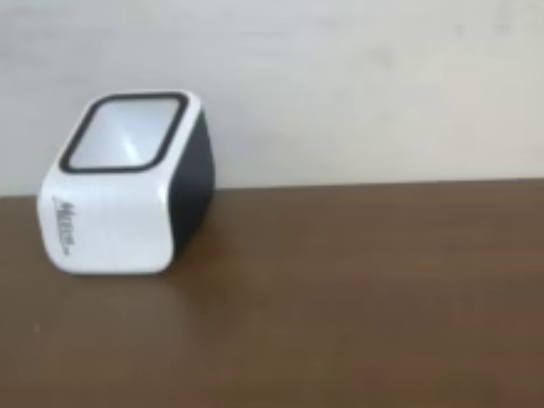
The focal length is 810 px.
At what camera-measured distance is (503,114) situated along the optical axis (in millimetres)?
588

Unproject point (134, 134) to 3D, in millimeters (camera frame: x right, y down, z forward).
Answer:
(-89, -46, 582)

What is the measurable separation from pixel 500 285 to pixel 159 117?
0.268 m

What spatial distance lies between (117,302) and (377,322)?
0.172 m

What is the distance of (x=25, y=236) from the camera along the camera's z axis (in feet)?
2.129

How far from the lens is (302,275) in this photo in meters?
0.518

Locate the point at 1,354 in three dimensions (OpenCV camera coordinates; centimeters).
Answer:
(-15.2, 8.8, 49.5)

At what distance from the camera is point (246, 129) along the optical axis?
0.649m

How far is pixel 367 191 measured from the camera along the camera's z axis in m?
0.630

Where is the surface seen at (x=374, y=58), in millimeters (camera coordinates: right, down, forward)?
(78, -107, 597)

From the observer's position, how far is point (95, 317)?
0.516 meters

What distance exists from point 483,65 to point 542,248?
15.2 cm

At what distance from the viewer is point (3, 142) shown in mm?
711

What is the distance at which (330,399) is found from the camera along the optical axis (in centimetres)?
39.6

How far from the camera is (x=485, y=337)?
1.377 feet
